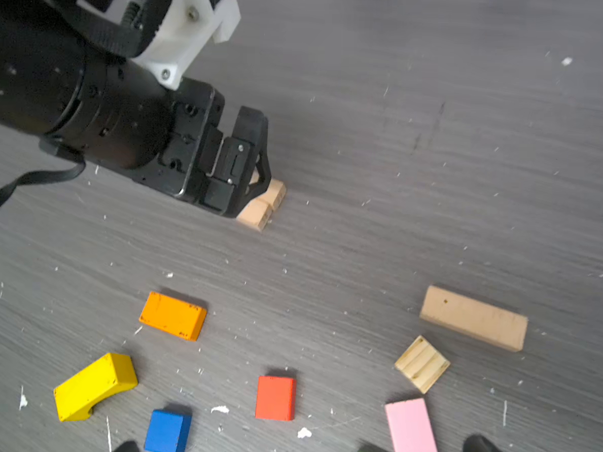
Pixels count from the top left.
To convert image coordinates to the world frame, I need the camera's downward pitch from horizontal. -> 61 degrees.
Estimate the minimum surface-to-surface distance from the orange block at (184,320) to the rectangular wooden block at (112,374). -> 3.0 cm.
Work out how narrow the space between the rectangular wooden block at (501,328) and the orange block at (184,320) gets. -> 19.2 cm.
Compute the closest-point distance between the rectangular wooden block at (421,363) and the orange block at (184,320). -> 17.3 cm.
